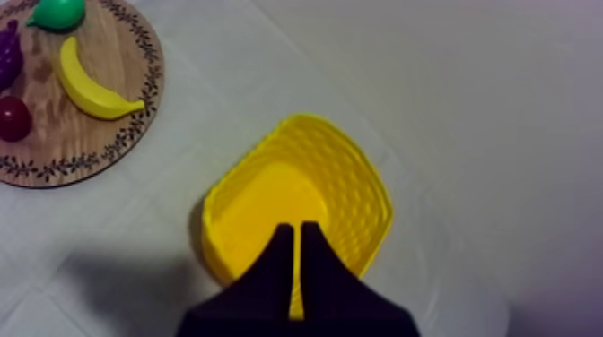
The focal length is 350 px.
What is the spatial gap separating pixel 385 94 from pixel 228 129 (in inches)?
10.52

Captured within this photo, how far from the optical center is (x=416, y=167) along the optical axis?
612 mm

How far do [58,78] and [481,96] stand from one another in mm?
590

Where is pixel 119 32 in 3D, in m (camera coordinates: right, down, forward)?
(-0.259, -0.186, 0.394)

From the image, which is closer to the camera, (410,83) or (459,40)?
(459,40)

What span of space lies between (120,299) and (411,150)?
0.504m

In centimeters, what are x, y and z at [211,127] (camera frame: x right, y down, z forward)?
(-12.9, -5.4, 43.6)

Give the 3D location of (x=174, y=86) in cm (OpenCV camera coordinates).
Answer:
(-17.9, -10.9, 42.4)

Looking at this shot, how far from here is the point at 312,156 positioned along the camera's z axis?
455 millimetres

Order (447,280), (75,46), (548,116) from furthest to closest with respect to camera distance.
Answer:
(447,280) → (548,116) → (75,46)

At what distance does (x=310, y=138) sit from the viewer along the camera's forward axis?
0.427 m

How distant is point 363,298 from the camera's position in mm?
77

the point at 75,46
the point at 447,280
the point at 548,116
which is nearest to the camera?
the point at 75,46

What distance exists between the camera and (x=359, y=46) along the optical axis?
533 millimetres

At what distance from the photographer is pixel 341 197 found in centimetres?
46.8

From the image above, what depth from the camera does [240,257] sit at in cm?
39.7

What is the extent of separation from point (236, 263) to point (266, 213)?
0.076m

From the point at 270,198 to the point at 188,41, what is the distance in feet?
0.836

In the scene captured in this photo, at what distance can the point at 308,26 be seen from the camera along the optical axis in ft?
1.796

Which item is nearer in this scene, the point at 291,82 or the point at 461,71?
the point at 461,71

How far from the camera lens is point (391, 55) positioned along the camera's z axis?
51.7 cm

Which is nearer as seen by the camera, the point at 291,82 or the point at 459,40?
the point at 459,40

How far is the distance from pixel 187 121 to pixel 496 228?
0.573m
